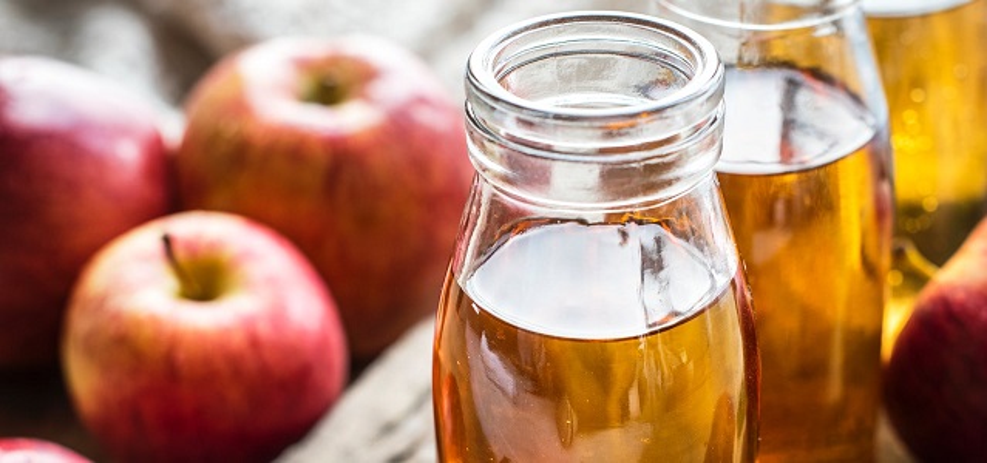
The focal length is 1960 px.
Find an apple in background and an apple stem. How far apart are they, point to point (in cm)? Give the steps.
Apple in background: pixel (337, 168), depth ≈ 50.1 cm
Apple stem: pixel (179, 270), depth ≈ 47.0 cm
Gap in the image plane ≈ 4.4 cm
Depth gap = 50.1 - 47.0 = 3.1 cm
Straight-line distance = √(gap in the image plane² + depth gap²) = √(4.4² + 3.1²) = 5.4 cm
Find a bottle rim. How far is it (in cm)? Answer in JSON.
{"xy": [664, 104], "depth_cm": 30.4}
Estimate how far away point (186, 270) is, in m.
0.472
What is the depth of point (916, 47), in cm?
44.8
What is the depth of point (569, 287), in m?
0.327
